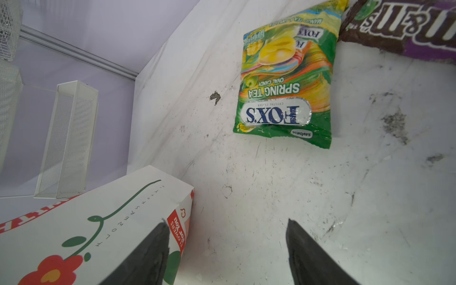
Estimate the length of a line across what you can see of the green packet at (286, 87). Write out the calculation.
Real span ≈ 13.9 cm
Edges: (281, 136), (296, 13)
Span in pixels = sqrt((296 - 281)^2 + (136 - 13)^2) = 124 px
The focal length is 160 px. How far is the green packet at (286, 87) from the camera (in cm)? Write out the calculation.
Distance from the camera = focal length * real span / span in pixels = 160 * 13.9 / 124 = 17.9 cm
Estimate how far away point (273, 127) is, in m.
0.204
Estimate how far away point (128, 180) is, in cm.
29.4
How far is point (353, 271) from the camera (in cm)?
14.8
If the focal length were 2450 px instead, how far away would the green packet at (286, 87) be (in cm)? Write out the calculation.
Distance from the camera = focal length * real span / span in pixels = 2450 * 13.9 / 124 = 274.6 cm
